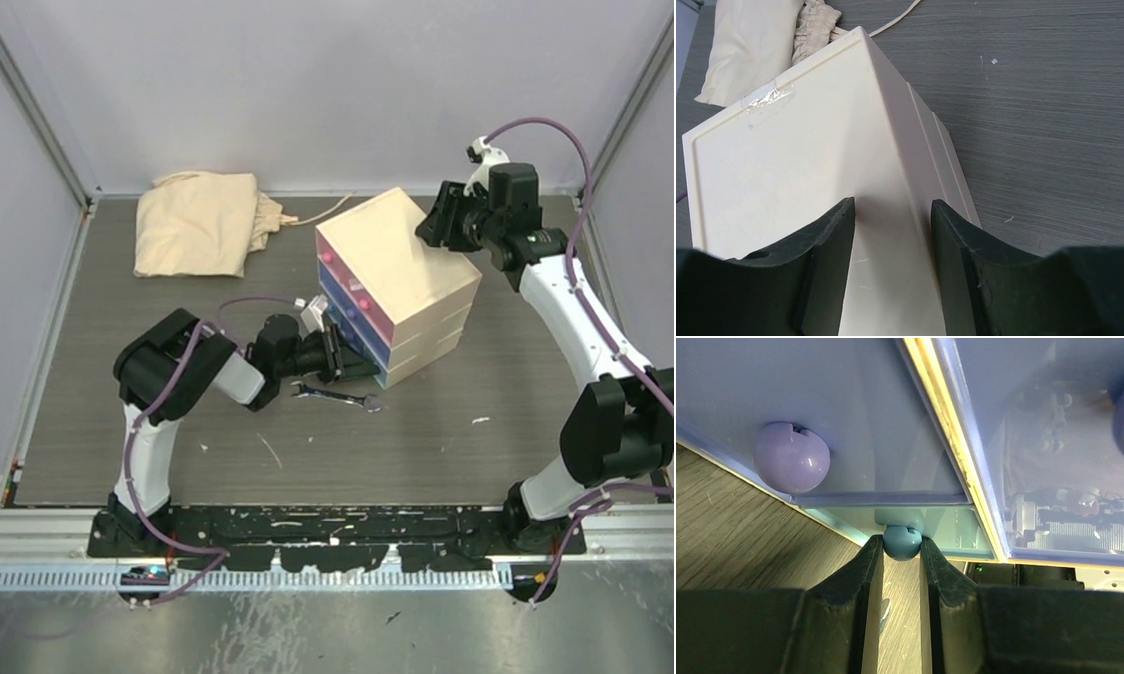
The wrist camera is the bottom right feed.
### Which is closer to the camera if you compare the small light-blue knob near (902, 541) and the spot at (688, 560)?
spot at (688, 560)

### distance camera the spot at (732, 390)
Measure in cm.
6.6

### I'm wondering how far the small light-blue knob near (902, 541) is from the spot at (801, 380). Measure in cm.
8.3

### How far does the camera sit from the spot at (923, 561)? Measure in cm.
10.8

